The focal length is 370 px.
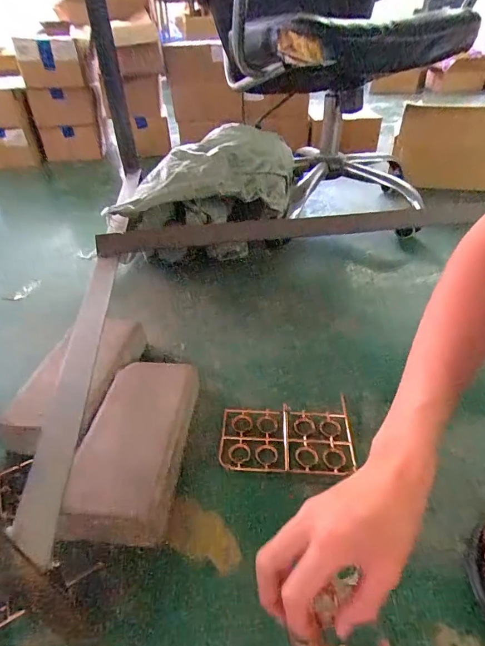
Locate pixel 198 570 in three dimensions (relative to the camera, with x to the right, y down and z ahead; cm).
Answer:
(-4.3, 24.3, 36.3)

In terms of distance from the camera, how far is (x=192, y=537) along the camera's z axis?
0.39 metres

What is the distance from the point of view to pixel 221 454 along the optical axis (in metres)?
0.46

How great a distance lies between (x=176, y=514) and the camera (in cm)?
40.3

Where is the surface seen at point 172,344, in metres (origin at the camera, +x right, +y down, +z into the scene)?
(-0.121, 0.038, 0.637)

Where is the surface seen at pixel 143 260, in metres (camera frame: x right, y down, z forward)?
(-0.201, -0.128, 0.754)

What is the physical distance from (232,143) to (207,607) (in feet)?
2.23

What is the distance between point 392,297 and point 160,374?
1.471 feet

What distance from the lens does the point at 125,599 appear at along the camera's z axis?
34.8 cm

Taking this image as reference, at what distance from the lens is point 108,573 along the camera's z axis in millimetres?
364

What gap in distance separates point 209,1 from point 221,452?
1119 mm

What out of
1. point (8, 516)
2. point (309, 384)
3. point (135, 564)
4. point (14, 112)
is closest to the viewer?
point (135, 564)

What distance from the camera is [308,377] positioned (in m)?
0.57

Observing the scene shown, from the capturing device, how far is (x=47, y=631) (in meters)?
0.33

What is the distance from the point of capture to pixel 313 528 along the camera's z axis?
0.869 feet

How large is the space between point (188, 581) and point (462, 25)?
969 millimetres

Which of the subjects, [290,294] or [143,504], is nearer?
[143,504]

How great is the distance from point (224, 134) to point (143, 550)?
0.69m

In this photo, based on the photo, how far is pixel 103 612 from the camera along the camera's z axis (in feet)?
1.12

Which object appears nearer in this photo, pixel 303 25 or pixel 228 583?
pixel 228 583

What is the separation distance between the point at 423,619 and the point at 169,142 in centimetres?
177.3

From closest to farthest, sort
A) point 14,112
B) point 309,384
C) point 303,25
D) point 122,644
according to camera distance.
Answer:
1. point 122,644
2. point 309,384
3. point 303,25
4. point 14,112

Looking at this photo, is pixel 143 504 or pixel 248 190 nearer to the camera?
pixel 143 504
